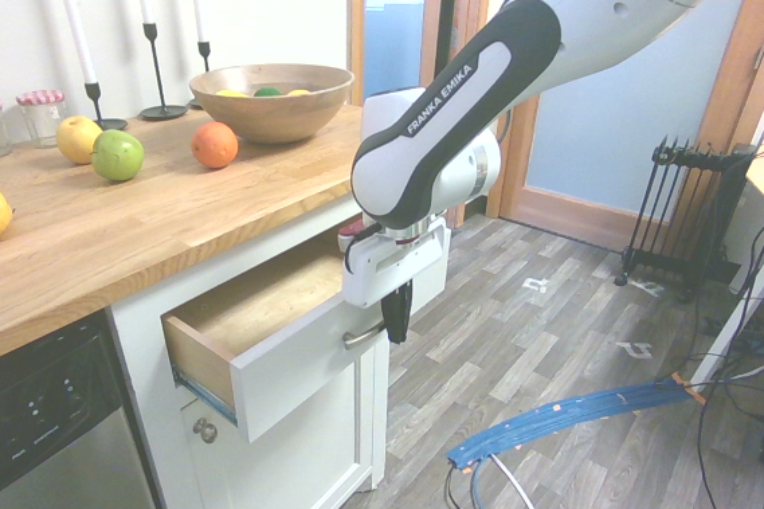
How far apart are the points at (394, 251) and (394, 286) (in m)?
0.048
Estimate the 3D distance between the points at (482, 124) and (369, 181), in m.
0.125
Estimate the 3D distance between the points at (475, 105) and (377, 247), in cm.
24.8
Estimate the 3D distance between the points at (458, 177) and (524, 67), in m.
0.145
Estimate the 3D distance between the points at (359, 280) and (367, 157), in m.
0.170
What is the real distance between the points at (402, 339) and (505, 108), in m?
0.401
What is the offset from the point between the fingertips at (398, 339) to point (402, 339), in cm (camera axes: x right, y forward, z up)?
0.4, -1.2, 0.2
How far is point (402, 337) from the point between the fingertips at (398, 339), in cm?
1.4
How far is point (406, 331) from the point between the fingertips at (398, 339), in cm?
1.9
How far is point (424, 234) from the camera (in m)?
0.730
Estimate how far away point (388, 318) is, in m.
0.741
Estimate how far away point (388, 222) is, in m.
0.538
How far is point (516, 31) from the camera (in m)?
0.407
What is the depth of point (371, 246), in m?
0.643
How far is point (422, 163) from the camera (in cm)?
48.6
